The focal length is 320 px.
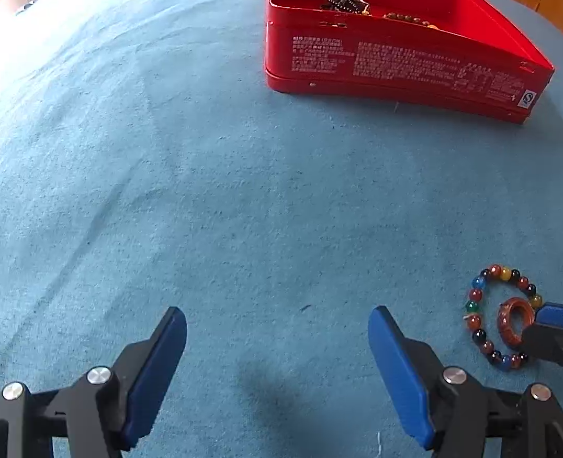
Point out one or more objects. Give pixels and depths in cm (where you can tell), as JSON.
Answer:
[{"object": "bracelet", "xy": [493, 315]}, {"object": "box", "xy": [407, 67], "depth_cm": 19.8}]

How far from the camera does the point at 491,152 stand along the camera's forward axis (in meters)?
0.208

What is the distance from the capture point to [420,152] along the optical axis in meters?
0.201

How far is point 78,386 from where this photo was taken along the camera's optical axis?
0.211 ft

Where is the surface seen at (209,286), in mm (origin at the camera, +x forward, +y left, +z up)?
(152, 35, -28)

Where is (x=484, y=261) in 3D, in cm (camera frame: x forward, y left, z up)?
(16.3, -12.0, -1.9)

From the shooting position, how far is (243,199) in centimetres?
17.6

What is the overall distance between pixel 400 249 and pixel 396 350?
8.5 centimetres

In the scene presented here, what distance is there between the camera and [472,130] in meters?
0.218

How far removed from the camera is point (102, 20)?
31.2 cm

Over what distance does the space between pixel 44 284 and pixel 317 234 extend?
159mm

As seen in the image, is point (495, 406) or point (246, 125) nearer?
point (495, 406)

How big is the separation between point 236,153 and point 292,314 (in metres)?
0.102

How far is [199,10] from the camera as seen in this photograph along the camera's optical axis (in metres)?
0.304

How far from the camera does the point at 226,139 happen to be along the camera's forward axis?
0.647ft

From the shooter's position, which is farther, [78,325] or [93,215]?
[93,215]

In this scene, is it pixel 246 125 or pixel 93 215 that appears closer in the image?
pixel 93 215

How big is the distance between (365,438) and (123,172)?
0.652 feet
